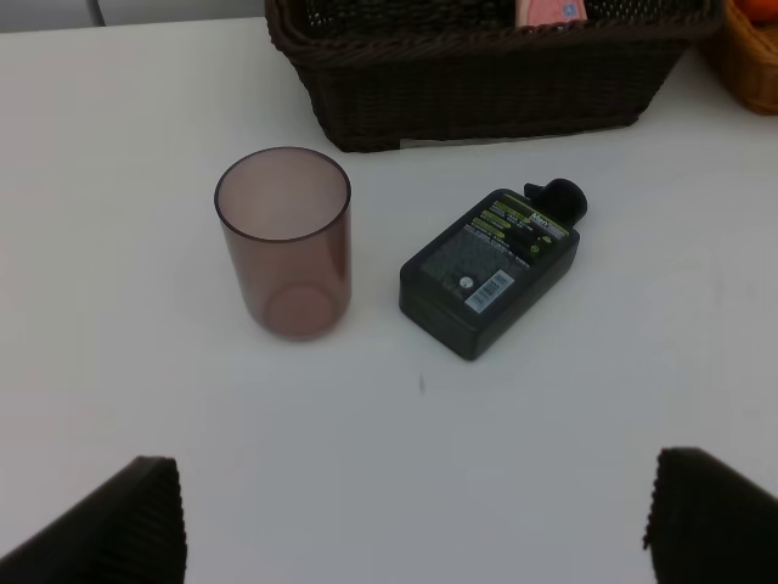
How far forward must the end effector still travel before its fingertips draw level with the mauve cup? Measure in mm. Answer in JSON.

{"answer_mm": 239}

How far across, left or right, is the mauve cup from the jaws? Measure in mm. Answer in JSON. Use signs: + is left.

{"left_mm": 55}

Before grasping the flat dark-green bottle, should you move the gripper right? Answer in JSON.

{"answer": true}

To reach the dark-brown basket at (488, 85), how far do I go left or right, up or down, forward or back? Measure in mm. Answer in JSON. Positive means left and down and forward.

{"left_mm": -62, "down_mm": -10, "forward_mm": 411}

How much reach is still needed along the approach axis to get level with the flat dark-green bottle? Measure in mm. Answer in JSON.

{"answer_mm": 302}

